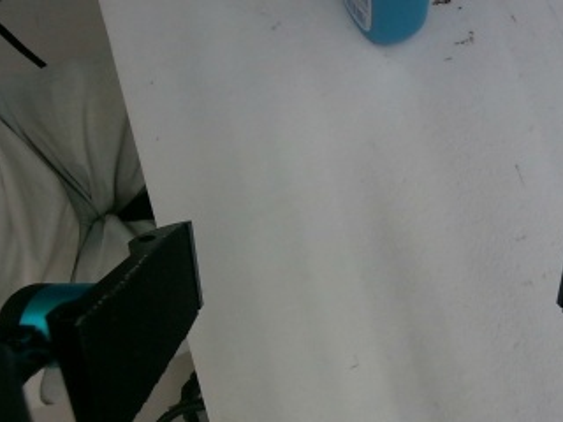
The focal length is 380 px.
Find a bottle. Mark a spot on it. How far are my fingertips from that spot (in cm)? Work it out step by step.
Where the fingertips would meet: at (367, 232), depth ≈ 11.2 cm
Bottle: at (387, 20), depth ≈ 23.7 cm
Ahead = object depth - fingertip depth = 23.7 - 11.2 = 12.5 cm
Right of the fingertips ≈ 2.3 cm
Down from the fingertips ≈ -12.5 cm
Straight-line distance = sqrt(ahead^2 + right^2 + down^2) = sqrt(12.5^2 + 2.3^2 + (-12.5)^2) = 17.8 cm
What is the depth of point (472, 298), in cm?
23.7
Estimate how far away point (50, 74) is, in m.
0.417
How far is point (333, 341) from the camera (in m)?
0.242
